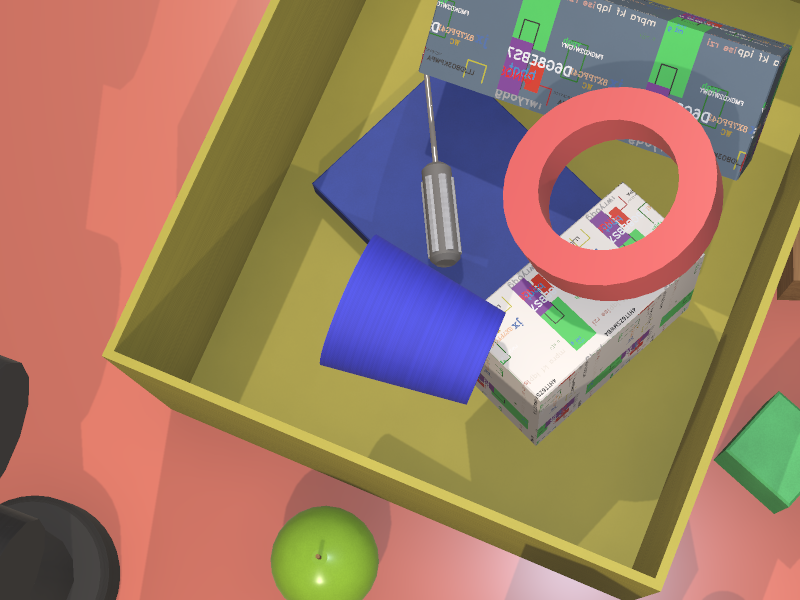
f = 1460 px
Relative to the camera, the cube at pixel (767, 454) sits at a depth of 832 mm.
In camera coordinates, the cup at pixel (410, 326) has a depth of 731 mm.
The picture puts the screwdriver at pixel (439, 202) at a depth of 879 mm.
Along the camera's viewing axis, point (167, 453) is 899 mm out.
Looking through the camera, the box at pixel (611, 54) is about 821 mm away.
